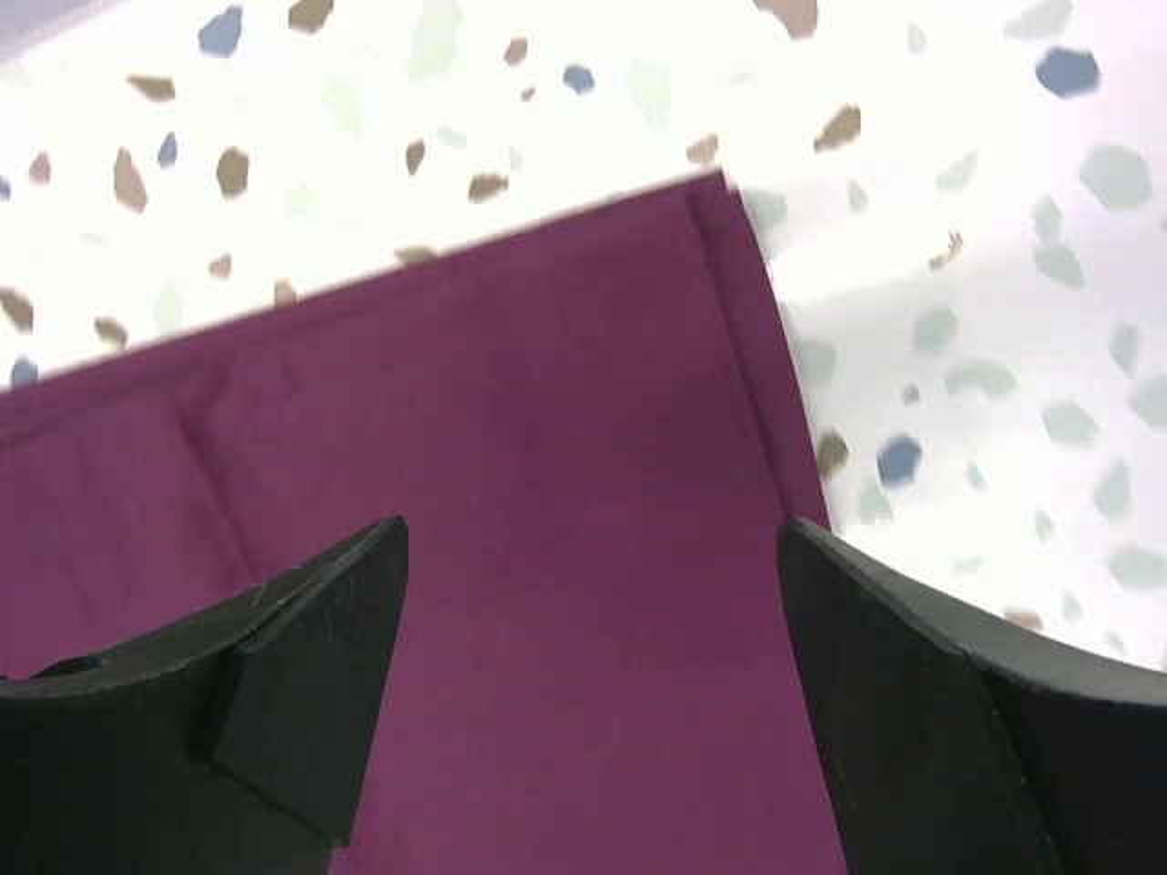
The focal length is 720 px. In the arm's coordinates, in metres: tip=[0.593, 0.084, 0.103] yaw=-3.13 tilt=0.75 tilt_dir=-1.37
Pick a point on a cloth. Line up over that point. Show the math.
Cloth: pixel (566, 396)
Spot straight below the gripper: (639, 468)
Offset right in the picture ≈ -0.024 m
Offset up in the picture ≈ 0.022 m
Picture right, in the arm's axes = (cos(yaw), sin(yaw)) = (cos(-3.13), sin(-3.13)) = (-1.000, -0.012)
Picture up, in the arm's axes = (-sin(yaw), cos(yaw)) = (0.012, -1.000)
Move = offset right · picture right + offset up · picture up = -0.024 · (-1.000, -0.012) + 0.022 · (0.012, -1.000) = (0.024, -0.022) m
New position = tip + move = (0.593, 0.084) + (0.024, -0.022) = (0.617, 0.062) m
Length of the move = √(0.024² + (-0.022)²) = 0.033 m
Lined up already (within 0.02 m)? 0.033 ≥ 0.02, so no
